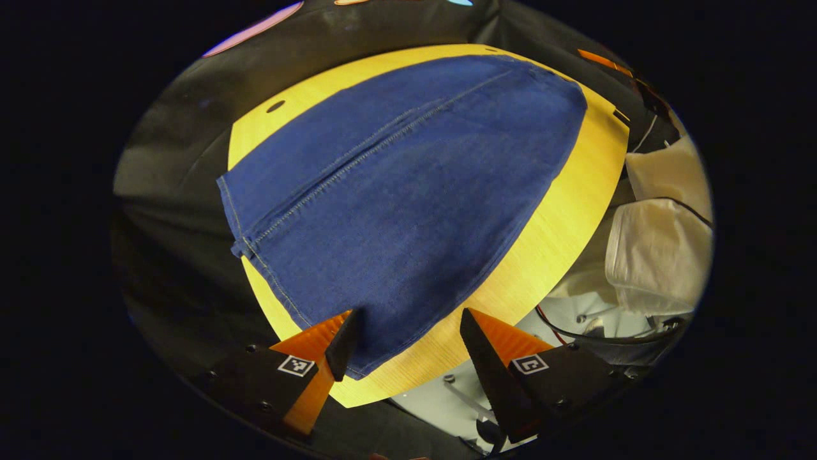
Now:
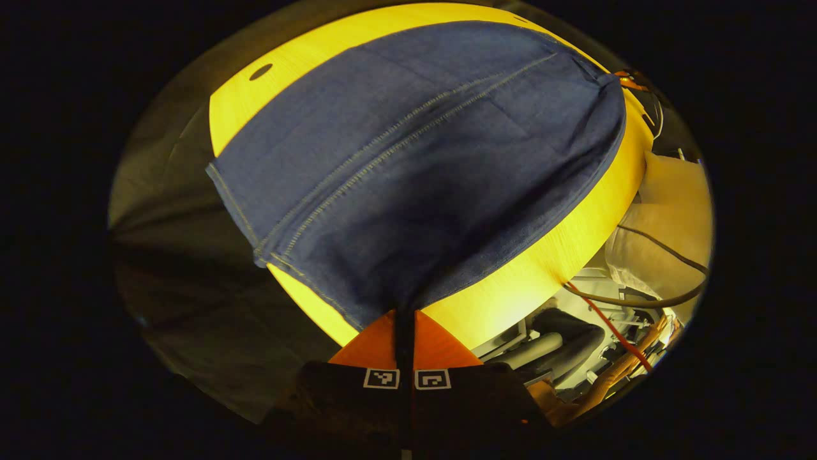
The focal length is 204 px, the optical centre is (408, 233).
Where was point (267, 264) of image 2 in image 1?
[241, 256]
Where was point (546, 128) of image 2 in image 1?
[505, 124]
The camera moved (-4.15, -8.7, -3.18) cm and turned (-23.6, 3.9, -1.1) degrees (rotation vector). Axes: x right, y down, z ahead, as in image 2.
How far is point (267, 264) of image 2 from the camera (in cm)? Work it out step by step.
Match in image 1: (241, 256)
Lens distortion: too large to triangulate
Depth ≈ 18.5 cm
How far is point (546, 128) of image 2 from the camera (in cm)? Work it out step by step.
Match in image 1: (505, 124)
Lens distortion: too large to triangulate
Depth ≈ 16.0 cm
